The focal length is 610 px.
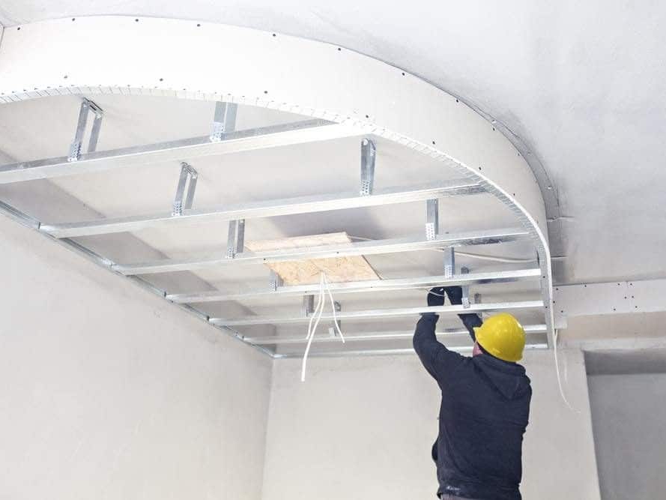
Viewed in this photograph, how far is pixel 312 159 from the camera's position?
2743 millimetres

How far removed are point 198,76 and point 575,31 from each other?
3.95 feet

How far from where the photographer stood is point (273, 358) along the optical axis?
17.4 feet

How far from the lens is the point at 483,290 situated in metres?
4.15

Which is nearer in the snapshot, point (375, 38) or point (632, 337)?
point (375, 38)

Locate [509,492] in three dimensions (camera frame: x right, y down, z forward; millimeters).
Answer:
(803, 1103, 2763)

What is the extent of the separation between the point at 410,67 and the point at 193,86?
75 cm

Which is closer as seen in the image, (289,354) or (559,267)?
(559,267)

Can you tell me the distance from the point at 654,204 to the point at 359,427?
285 cm

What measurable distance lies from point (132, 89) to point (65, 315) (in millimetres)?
1670

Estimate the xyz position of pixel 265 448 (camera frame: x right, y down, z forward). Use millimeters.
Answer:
(-553, 1629, 5008)

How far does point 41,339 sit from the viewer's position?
3.05 meters

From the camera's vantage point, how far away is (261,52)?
1.99 metres

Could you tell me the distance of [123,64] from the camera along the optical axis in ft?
6.57

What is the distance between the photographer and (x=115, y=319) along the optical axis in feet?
11.7

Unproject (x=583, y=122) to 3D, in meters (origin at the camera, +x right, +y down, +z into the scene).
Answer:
(0.97, -0.49, 2.34)

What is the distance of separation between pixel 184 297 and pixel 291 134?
6.63 feet

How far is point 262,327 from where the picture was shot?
5114mm

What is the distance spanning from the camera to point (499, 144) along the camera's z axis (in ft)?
7.82

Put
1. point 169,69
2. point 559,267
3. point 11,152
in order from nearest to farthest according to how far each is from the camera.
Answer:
point 169,69 < point 11,152 < point 559,267

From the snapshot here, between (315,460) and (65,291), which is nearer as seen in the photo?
(65,291)

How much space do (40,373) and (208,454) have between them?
1628 millimetres

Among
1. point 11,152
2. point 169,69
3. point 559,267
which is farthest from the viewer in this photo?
point 559,267
